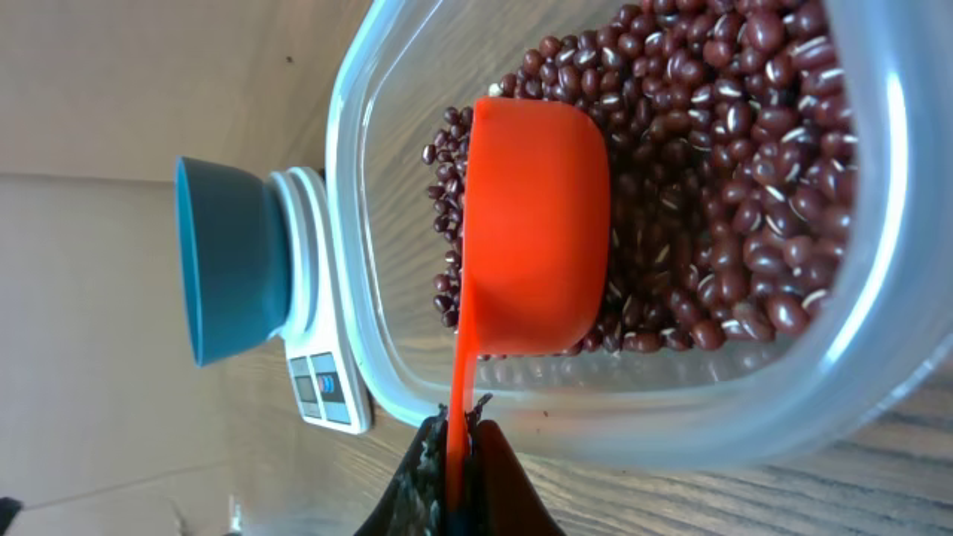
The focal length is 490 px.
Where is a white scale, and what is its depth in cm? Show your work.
Pixel: (322, 367)
Opposite edges: (283, 172), (336, 429)
Apparent size = √((336 − 283)² + (429 − 172)²) = 262 px
Physical size ≈ 20.6 cm
Distance = focal length × physical size ÷ apparent size = 490 × 20.6 ÷ 262 = 38.5 cm
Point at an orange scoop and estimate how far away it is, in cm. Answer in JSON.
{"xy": [538, 166], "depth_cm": 10.0}
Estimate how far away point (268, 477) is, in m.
0.709
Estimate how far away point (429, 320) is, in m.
0.274
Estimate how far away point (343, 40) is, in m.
0.360
